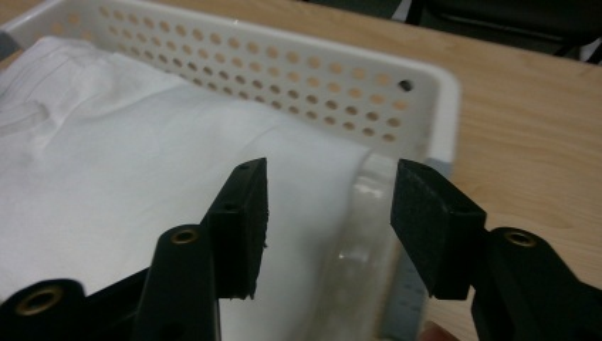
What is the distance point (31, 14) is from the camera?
217 millimetres

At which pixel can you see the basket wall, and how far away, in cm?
[442, 100], 15.9 cm

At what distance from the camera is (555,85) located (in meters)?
0.28

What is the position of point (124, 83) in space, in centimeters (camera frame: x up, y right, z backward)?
(5.6, -11.4, -19.8)

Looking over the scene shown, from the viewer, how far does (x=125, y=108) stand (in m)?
0.19

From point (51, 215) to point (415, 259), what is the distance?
177mm

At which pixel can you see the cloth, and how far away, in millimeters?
[144,171], 167 millimeters

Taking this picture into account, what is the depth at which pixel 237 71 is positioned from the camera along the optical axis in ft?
0.76

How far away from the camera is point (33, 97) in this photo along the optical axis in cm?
18.9

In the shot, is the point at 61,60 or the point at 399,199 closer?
the point at 399,199

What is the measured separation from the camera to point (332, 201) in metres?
0.14

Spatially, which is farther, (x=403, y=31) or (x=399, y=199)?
(x=403, y=31)

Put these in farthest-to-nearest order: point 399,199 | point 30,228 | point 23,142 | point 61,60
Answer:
point 61,60 > point 23,142 > point 30,228 > point 399,199

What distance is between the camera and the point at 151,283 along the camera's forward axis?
52 millimetres

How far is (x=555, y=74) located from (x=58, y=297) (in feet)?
1.27

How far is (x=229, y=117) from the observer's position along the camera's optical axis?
0.18 m

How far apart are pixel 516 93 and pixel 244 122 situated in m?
0.25

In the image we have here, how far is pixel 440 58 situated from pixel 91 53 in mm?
301

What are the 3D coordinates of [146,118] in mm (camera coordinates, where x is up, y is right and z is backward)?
(30, -91, -182)
